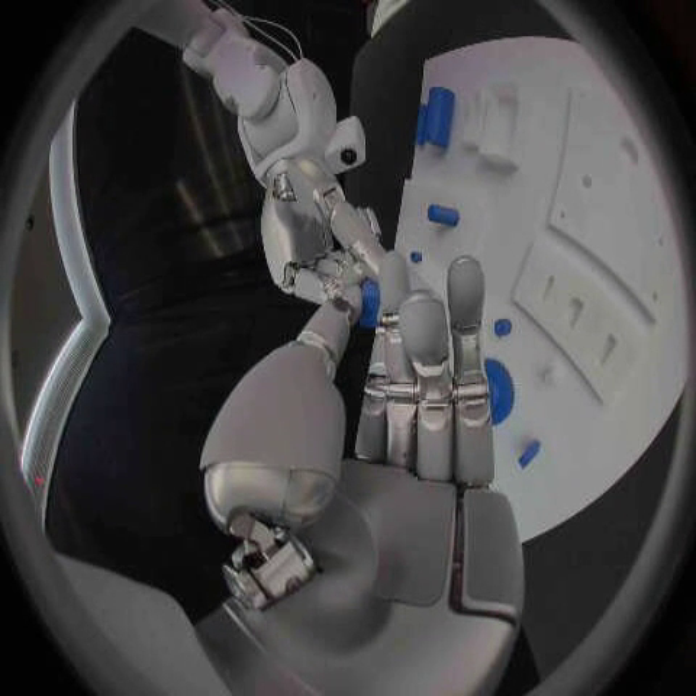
**Estimate how far from the lens the spot at (496, 419) is. Answer in cm.**
17.0 centimetres.

**Estimate how far from the lens the spot at (525, 363) is. Answer in cm.**
14.5 centimetres.

**Estimate how far from the lens the spot at (203, 232) is. Answer in cm.**
104.6 centimetres.

**Estimate how far from the lens the spot at (502, 331) is. Answer in cm.**
15.7 centimetres.

**Estimate how far from the lens the spot at (193, 260) is. Answer in cm.**
111.9 centimetres.

**Estimate how far from the lens the spot at (521, 318) is. Answer in cm.**
14.5 centimetres.

**Where along the depth axis is the spot at (421, 232), counting from the camera in cm?**
25.0 centimetres.

**Please compute the straight-line distance between the spot at (496, 419) and the spot at (193, 260). Answer in cm.**
171.2 centimetres.

